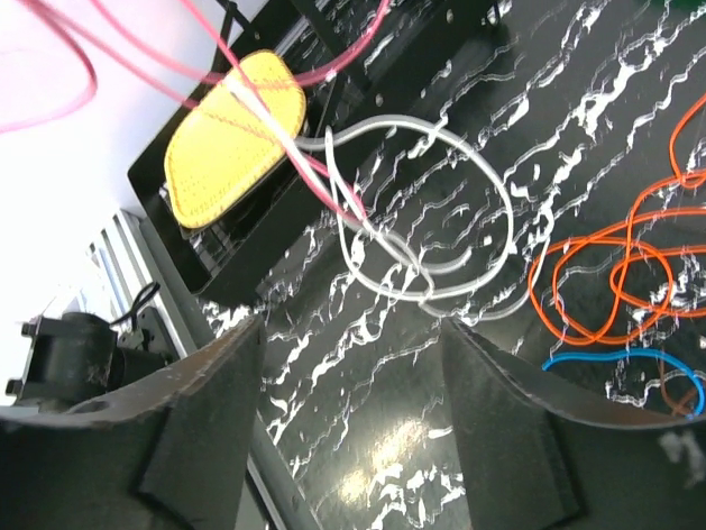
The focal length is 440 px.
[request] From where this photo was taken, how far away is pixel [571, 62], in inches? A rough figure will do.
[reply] 15 inches
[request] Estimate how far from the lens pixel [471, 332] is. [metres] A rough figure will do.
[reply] 0.12 metres
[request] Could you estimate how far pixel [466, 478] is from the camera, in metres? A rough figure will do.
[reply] 0.12 metres
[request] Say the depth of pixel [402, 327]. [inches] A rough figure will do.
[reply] 15 inches
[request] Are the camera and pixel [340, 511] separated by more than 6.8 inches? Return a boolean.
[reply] true
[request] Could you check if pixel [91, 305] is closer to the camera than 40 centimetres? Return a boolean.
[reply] false
